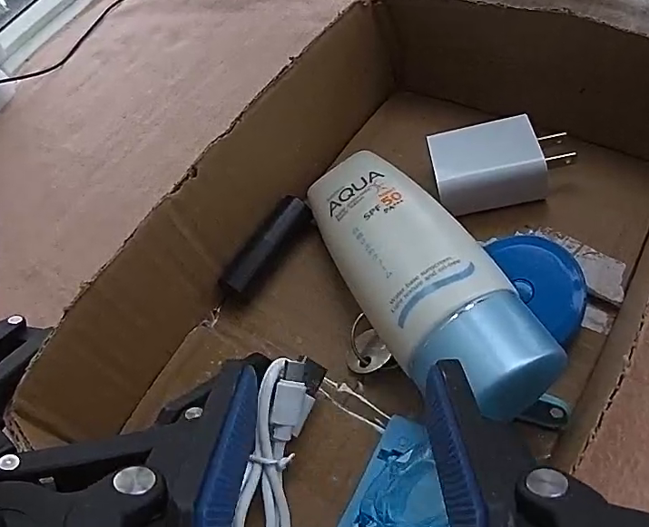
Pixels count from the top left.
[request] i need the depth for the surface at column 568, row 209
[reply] About 224 millimeters
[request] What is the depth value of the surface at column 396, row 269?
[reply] About 191 millimeters
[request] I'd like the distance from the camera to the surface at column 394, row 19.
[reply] About 261 millimeters
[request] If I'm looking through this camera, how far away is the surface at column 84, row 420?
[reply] About 210 millimeters
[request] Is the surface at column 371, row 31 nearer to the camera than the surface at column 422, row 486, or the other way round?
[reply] The surface at column 422, row 486
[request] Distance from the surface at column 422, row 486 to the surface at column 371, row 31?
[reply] About 212 millimeters
